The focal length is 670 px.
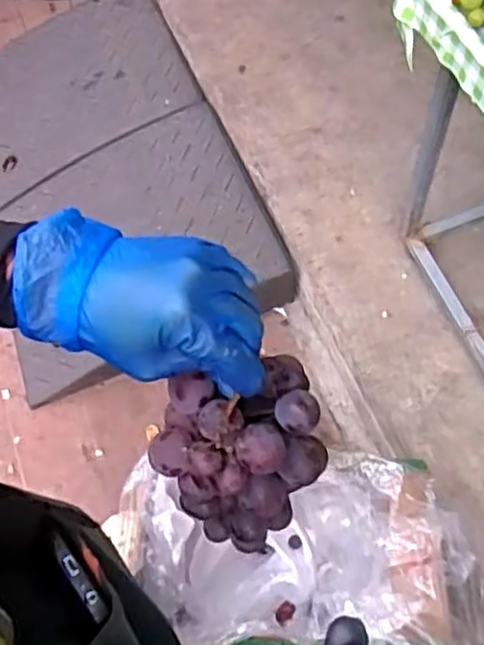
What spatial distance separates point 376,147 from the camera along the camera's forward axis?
142.5 centimetres

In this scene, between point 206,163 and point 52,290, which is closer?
point 52,290

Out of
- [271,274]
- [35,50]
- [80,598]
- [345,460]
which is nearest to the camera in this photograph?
[80,598]

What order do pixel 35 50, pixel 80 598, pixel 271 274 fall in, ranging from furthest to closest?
pixel 35 50, pixel 271 274, pixel 80 598

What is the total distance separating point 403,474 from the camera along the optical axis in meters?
0.987

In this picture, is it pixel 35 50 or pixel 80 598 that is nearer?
pixel 80 598

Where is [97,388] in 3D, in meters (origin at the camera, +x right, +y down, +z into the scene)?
(-0.296, 0.124, 1.416)

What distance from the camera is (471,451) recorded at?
3.912 ft

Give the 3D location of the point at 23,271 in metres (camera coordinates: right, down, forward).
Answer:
(-0.107, -0.027, 0.328)

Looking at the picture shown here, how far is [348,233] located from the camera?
4.422 ft

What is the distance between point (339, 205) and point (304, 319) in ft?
0.848

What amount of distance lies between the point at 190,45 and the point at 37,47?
0.415 m

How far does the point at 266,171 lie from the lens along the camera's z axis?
1.411 m

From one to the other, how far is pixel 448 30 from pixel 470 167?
28.97 inches

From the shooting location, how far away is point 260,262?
1.330 metres

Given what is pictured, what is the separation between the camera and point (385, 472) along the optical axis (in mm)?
985

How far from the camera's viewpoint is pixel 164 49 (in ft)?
5.142

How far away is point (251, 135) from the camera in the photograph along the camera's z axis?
1.439 meters

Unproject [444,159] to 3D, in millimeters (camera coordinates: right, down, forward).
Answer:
(441, -358, 1403)

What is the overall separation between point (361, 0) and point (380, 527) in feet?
3.959

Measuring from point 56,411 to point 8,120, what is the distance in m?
0.754

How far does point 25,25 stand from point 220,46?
26.56 inches

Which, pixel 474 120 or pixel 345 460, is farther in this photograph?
pixel 474 120
